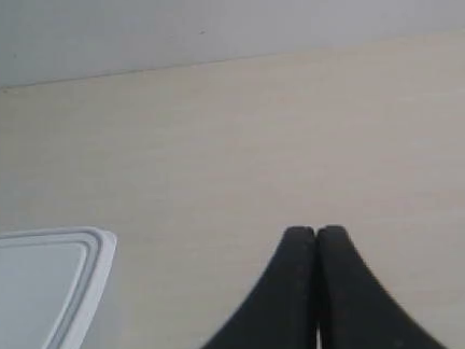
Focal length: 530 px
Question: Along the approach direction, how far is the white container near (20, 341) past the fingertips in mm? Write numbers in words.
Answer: one hundred twenty millimetres

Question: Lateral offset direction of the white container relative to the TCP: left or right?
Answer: left

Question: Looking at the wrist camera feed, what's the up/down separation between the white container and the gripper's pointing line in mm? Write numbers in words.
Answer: down one hundred thirty-two millimetres

